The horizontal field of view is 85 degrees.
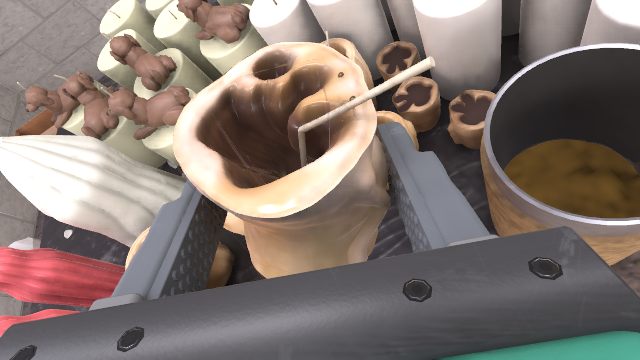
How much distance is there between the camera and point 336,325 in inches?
2.20

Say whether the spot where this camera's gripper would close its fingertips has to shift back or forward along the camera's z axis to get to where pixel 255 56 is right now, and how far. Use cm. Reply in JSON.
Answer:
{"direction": "back", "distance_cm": 2.0}

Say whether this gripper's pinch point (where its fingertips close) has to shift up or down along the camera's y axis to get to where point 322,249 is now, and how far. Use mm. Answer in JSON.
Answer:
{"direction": "down", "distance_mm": 33}

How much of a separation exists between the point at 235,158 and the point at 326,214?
0.158 feet

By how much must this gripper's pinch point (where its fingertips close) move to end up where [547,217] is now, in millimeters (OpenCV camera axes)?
(119, 26, 20)

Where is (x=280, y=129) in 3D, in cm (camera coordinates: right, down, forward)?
(-1.5, -1.9, 13.2)

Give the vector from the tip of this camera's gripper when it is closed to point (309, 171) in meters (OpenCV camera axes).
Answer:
(0.006, 0.006, -0.061)

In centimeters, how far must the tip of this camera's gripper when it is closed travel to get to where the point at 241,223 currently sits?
18.4

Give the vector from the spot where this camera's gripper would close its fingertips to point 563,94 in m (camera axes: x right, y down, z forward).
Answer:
(0.160, -0.045, 0.068)

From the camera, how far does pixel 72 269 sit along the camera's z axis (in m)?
0.343

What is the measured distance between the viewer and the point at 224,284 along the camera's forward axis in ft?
1.239

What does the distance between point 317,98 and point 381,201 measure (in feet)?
0.127

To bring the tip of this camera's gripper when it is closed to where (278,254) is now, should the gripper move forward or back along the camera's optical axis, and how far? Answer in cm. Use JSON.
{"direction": "back", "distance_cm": 2.0}

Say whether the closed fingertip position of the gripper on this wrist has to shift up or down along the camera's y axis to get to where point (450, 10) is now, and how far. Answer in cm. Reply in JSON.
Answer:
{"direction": "up", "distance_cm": 11.6}

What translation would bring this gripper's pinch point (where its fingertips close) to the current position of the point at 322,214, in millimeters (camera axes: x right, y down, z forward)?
(9, 17, -57)

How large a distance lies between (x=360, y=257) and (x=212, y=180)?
0.230ft

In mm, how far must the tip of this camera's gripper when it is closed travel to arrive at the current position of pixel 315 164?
61

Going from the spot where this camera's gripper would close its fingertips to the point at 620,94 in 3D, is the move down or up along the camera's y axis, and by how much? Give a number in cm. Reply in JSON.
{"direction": "up", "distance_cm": 4.2}

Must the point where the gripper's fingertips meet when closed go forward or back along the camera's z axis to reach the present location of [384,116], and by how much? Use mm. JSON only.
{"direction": "forward", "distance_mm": 159}

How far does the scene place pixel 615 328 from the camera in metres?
0.049
